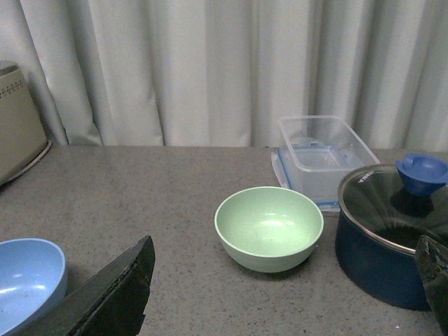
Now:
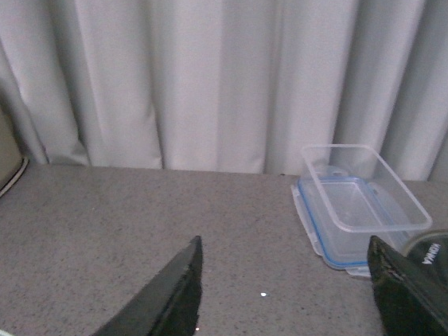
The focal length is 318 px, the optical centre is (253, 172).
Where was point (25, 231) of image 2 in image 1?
[50, 190]
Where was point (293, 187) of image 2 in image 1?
[272, 154]
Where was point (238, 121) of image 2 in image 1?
[224, 99]
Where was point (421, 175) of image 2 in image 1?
[390, 143]
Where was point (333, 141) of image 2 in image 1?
[308, 114]
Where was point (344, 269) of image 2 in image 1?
hidden
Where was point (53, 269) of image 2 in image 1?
[72, 213]
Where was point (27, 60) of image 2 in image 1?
[52, 52]
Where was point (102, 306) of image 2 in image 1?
[109, 234]
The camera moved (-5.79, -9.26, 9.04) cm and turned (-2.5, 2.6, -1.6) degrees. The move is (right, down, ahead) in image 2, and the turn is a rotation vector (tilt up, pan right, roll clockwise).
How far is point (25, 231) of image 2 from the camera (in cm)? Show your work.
Same point in image 1: (50, 190)
Lens distortion: small
Without the rotation = (50, 190) rotated by (2.5, -2.6, 1.6) degrees = (29, 170)
Disparity in y = 170 − 231 = -61 px
Pixels from centre = 170 − 172 = -2 px
Depth = (focal length × move down − pixels from centre × move ahead) ÷ disparity = (318 × (-9.26) − (-2) × 9.04) ÷ (-61) = (-2944.68 − (-18.08)) ÷ (-61) = -2926.6 ÷ (-61) = 48.0 cm
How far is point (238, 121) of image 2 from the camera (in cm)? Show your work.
Same point in image 1: (224, 99)
Lens distortion: small
Without the rotation = (224, 99) rotated by (2.5, -2.6, 1.6) degrees = (211, 83)
Disparity in y = 83 − 121 = -38 px
Pixels from centre = 83 − 172 = -89 px
Depth = (focal length × move down − pixels from centre × move ahead) ÷ disparity = (318 × (-9.26) − (-89) × 9.04) ÷ (-38) = (-2944.68 − (-804.56)) ÷ (-38) = -2140.12 ÷ (-38) = 56.3 cm
